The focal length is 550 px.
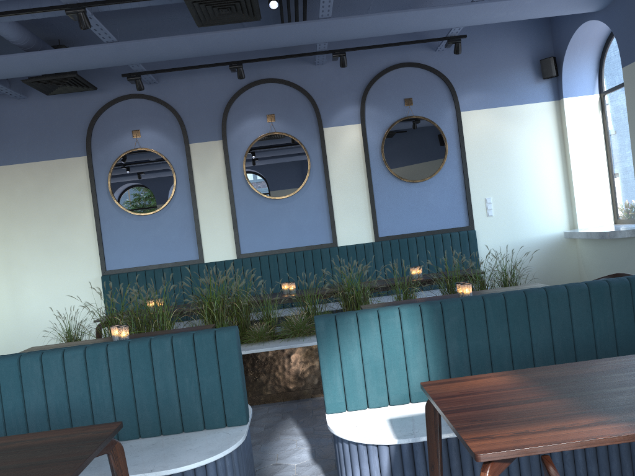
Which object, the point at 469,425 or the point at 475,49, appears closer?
the point at 469,425

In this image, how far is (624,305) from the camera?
9.32ft

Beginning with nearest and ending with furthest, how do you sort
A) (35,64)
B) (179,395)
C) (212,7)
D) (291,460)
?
(179,395)
(291,460)
(212,7)
(35,64)

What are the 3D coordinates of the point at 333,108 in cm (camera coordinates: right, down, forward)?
(20, -166, 705)

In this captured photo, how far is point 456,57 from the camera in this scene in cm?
708

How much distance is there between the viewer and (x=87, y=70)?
6.96 metres

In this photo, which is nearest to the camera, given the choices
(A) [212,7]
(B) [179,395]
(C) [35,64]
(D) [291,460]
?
(B) [179,395]

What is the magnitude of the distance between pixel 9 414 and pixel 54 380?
28 centimetres

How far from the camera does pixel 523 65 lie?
710 cm

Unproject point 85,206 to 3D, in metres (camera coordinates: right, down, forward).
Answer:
(-2.94, -0.41, 6.98)

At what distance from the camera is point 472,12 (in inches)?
221

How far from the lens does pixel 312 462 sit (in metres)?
3.34

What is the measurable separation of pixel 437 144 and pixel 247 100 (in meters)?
2.49

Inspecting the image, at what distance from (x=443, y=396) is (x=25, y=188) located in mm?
6609

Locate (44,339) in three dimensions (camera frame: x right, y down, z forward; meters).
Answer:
(-3.47, 1.30, 6.98)

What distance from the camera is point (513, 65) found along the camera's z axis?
7.10 m

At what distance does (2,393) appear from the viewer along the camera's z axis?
109 inches

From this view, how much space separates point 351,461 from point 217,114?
5372 millimetres

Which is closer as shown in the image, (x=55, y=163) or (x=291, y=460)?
(x=291, y=460)

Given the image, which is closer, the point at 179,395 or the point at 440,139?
the point at 179,395

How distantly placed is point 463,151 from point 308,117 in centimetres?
204

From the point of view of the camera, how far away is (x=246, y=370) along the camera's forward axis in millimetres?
4578

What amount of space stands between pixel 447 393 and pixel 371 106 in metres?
5.57
